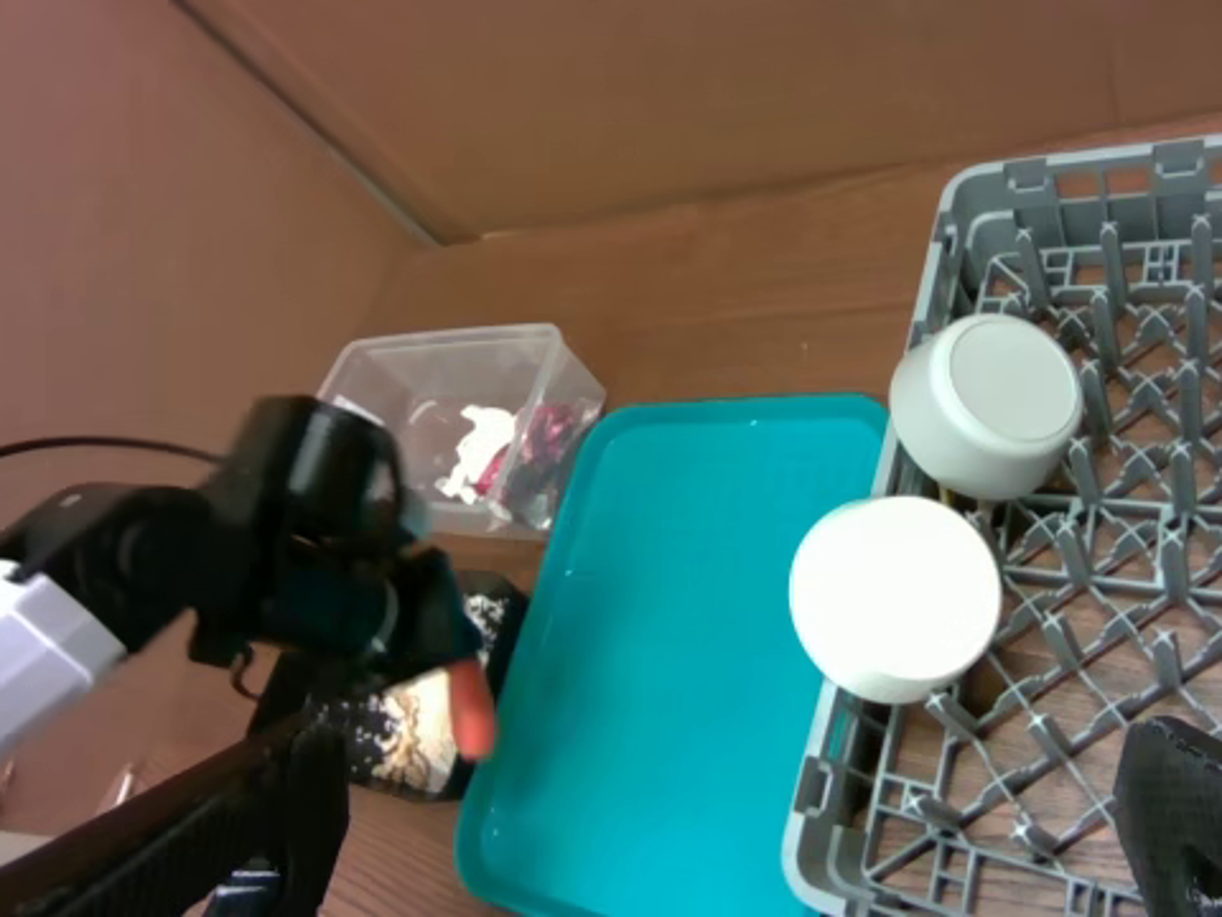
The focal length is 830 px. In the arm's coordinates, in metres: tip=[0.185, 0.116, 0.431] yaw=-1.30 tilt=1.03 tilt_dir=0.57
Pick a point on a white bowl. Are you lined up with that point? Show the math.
White bowl: pixel (983, 383)
Going straight down, the gripper lands at: (1092, 899)
Error right in the picture ≈ 0.002 m
Error up in the picture ≈ 0.262 m
Picture right, in the arm's axes = (cos(yaw), sin(yaw)) = (cos(-1.30), sin(-1.30)) = (0.267, -0.964)
Picture up, in the arm's axes = (-sin(yaw), cos(yaw)) = (0.964, 0.267)
Move = error right × picture right + error up × picture up = 0.002 × (0.267, -0.964) + 0.262 × (0.964, 0.267) = (0.253, 0.068) m
Target = tip + move = (0.185, 0.116) + (0.253, 0.068) = (0.438, 0.184) m
Distance to move = √(0.253² + 0.068²) = 0.262 m
Lined up (within 0.02 m)? 0.262 ≥ 0.02, so no
